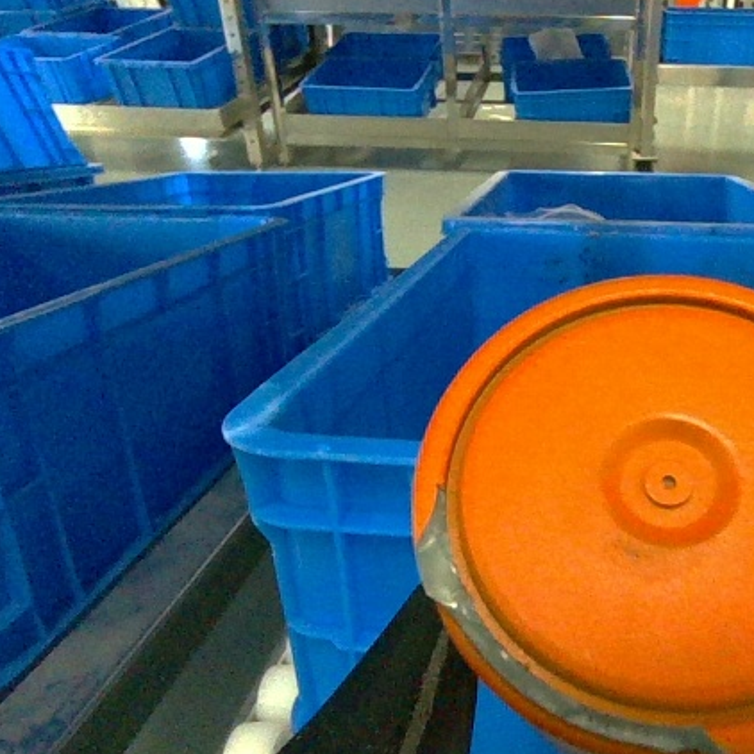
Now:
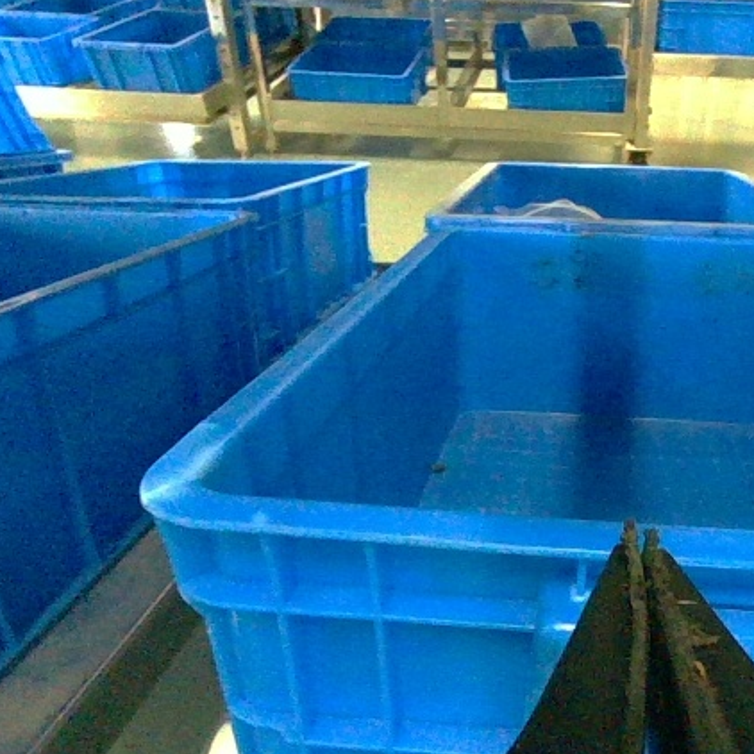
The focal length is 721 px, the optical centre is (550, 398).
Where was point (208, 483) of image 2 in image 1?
[276, 426]
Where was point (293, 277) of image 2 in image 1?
[316, 280]
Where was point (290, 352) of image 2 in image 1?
[331, 331]
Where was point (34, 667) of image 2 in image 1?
[103, 616]
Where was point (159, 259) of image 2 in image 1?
[202, 259]
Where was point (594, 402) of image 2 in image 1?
hidden
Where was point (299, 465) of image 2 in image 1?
[341, 427]
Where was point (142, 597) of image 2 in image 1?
[192, 560]
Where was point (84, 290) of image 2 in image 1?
[139, 285]
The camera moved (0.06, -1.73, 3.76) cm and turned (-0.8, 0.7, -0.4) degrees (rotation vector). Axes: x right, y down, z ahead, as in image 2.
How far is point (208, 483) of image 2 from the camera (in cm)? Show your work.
Same point in image 1: (276, 426)
Lens distortion: small
Corrected for the turn = (276, 426) rotated by (0.8, -0.7, 0.4) degrees = (266, 414)
Parallax in y = 414 - 483 = -69 px
Pixels from centre = 414 - 398 = 16 px
Depth = (focal length × move down - pixels from centre × move ahead) / parallax = (721 × (-1.73) - 16 × 3.76) / (-69) = (-1247.33 - 60.16) / (-69) = -1307.49 / (-69) = 18.9 cm
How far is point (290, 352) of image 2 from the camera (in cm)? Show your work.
Same point in image 1: (331, 331)
Lens distortion: small
Corrected for the turn = (331, 331) rotated by (0.8, -0.7, 0.4) degrees = (322, 319)
Parallax in y = 319 - 352 = -33 px
Pixels from centre = 319 - 398 = -79 px
Depth = (focal length × move down - pixels from centre × move ahead) / parallax = (721 × (-1.73) - (-79) × 3.76) / (-33) = (-1247.33 - (-297.04)) / (-33) = -950.29 / (-33) = 28.8 cm
